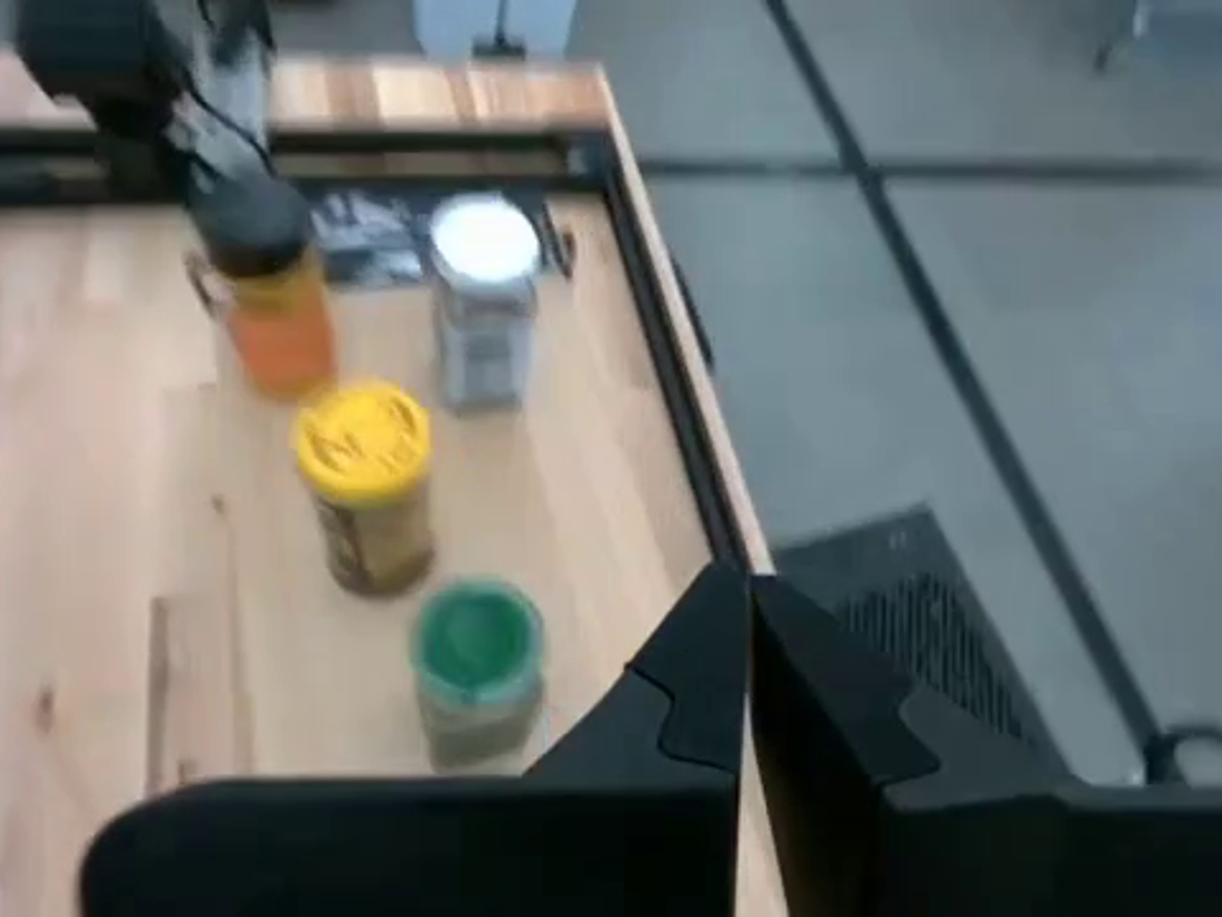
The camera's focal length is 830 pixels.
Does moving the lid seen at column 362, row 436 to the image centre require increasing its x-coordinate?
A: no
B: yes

B

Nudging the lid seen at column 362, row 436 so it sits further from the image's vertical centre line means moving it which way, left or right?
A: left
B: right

A

